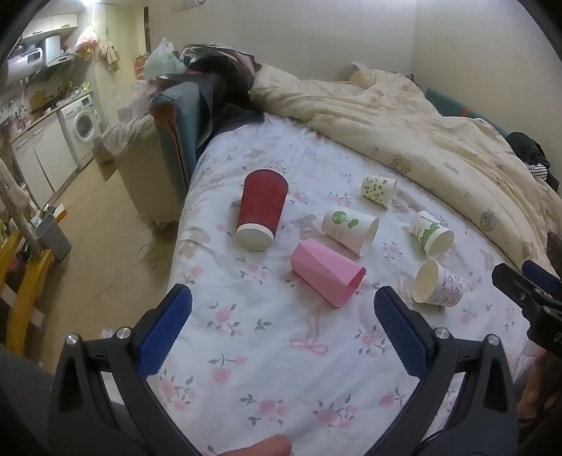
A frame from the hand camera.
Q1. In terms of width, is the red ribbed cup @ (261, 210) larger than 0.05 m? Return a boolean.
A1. true

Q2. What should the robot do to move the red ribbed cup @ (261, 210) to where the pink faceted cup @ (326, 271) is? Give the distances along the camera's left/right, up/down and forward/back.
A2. 0.088 m right, 0.082 m down and 0.073 m back

